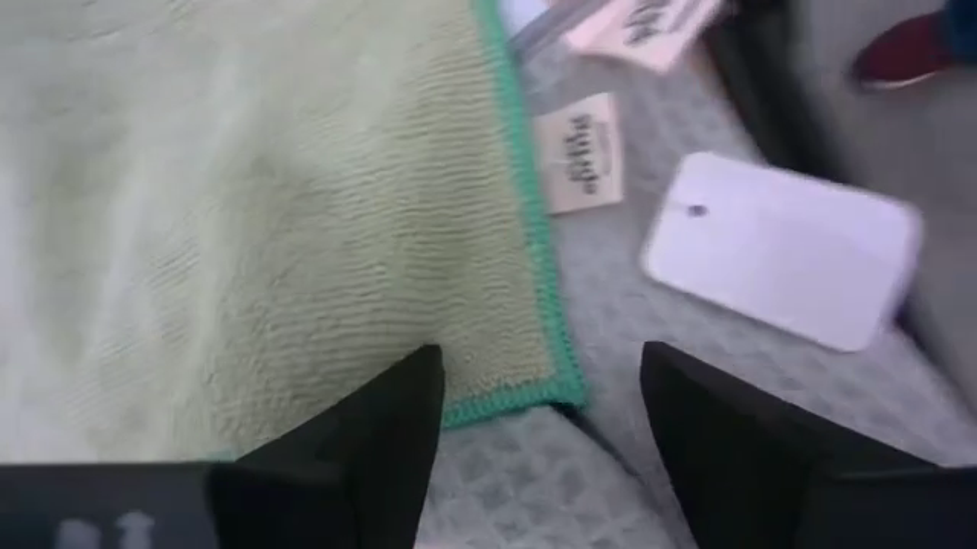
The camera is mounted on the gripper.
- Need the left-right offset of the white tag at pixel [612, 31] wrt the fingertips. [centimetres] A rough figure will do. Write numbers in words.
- two centimetres to the right
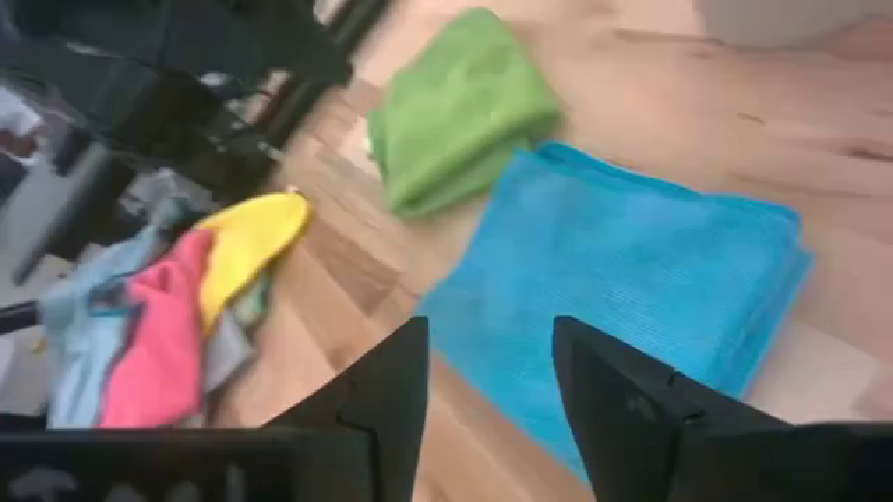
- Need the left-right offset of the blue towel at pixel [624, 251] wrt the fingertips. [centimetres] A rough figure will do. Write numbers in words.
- seven centimetres to the right
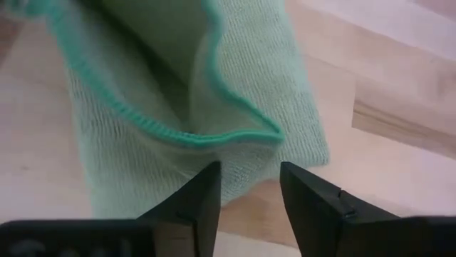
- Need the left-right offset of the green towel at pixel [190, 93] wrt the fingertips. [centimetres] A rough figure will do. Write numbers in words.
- three centimetres to the left
